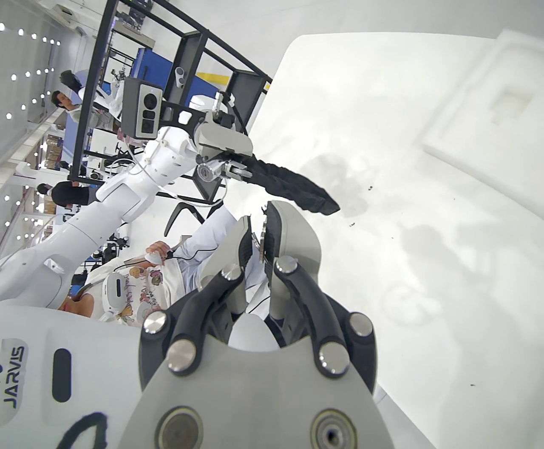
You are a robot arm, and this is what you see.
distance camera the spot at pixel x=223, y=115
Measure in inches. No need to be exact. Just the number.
10

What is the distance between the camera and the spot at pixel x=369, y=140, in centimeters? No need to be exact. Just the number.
42

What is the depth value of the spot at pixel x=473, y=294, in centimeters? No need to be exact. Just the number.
28

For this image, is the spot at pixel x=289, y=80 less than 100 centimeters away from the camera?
Yes.

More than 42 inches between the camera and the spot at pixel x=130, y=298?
No.

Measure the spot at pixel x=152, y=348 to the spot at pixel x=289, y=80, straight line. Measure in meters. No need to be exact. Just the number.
0.73

